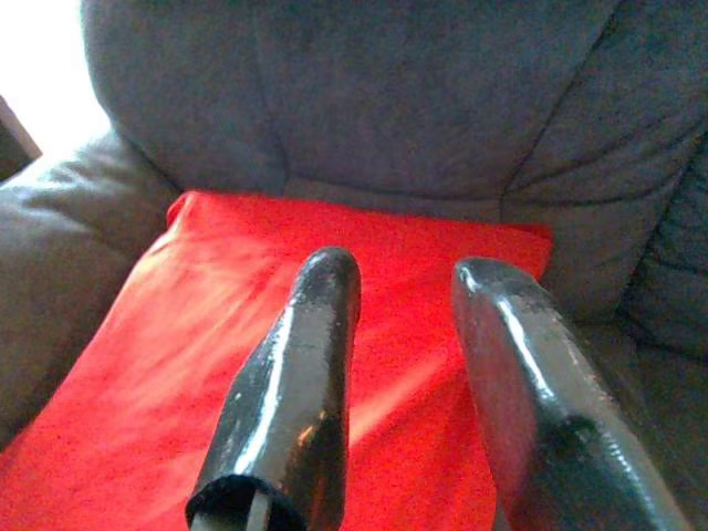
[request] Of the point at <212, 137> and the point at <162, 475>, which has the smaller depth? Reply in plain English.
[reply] That would be the point at <162, 475>.
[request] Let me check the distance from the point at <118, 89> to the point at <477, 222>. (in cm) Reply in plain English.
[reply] Around 38.3 centimeters.
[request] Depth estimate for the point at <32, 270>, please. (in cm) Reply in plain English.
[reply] I'd say 39.4 centimeters.
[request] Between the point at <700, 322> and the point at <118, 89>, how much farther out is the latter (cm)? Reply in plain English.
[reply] 9.5 centimeters behind.
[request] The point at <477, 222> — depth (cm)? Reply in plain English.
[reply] It's about 37.0 centimeters away.
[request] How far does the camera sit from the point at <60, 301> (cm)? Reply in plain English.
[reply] I'd estimate 39.0 centimeters.
